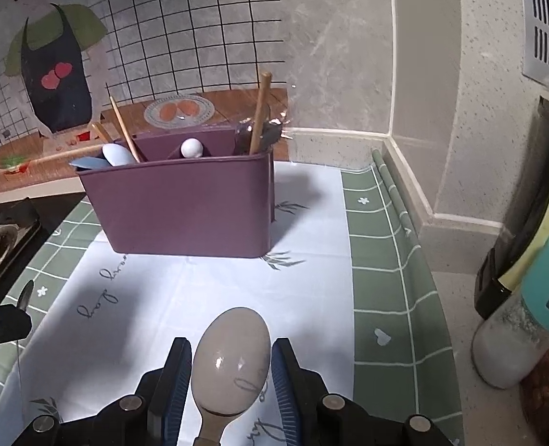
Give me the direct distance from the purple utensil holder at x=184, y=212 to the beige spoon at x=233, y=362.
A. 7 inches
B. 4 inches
A
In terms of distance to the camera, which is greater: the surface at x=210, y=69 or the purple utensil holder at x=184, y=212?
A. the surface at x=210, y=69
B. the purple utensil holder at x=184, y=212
A
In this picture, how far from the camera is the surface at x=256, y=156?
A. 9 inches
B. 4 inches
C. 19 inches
A
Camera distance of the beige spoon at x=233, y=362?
4 inches
